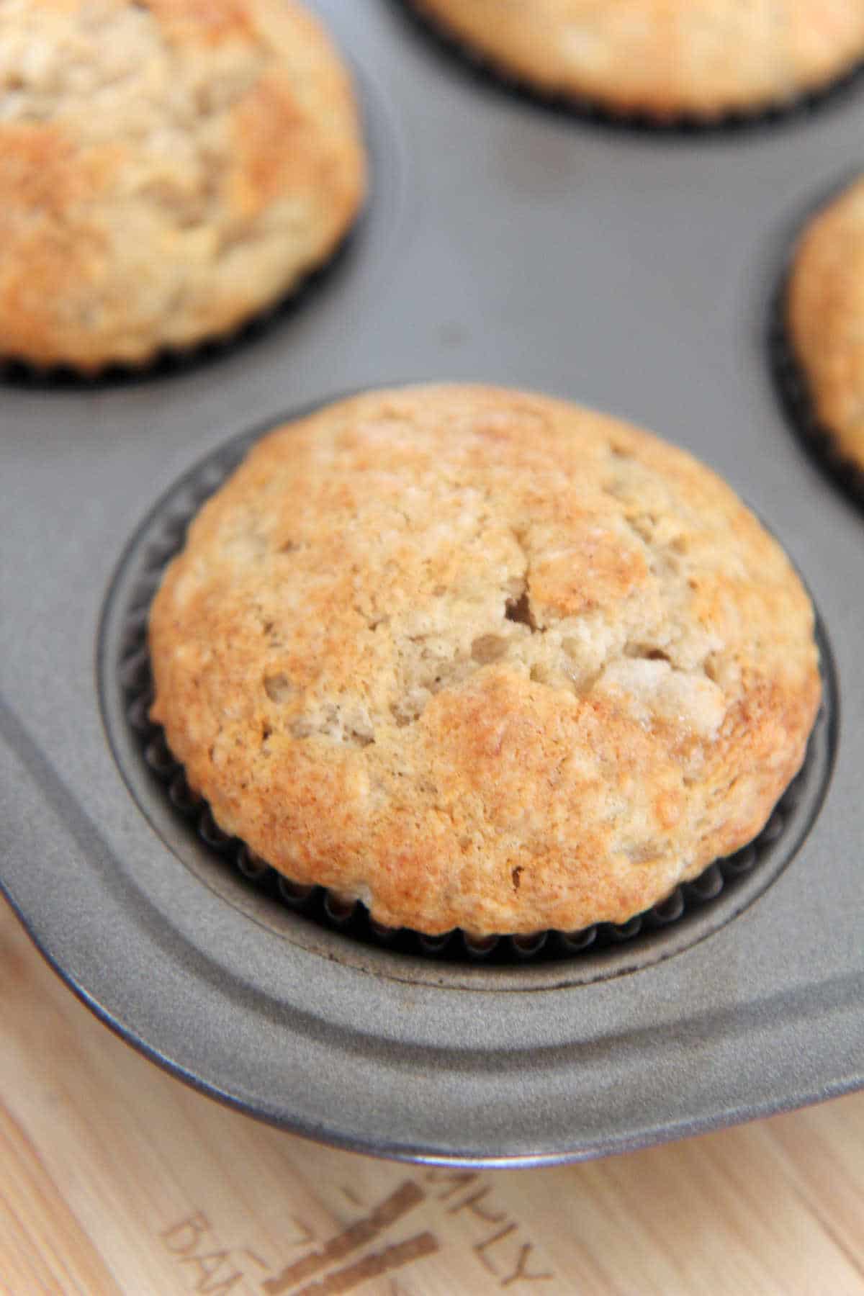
Under 4 inches from the camera, the black paper liner located at column 329, row 901? (yes/no)

no

From this vantage point, how far off is the spot at pixel column 824, row 240 (inches)? Answer in a sentence.

Relative to the camera, the spot at pixel column 824, row 240 sits at a depth of 9.0 inches.

Can you tell how far the spot at pixel column 507, row 792 is from the camera (inches)? Answer in a sentence.

Measured from the camera, the spot at pixel column 507, row 792 is 7.0 inches away.

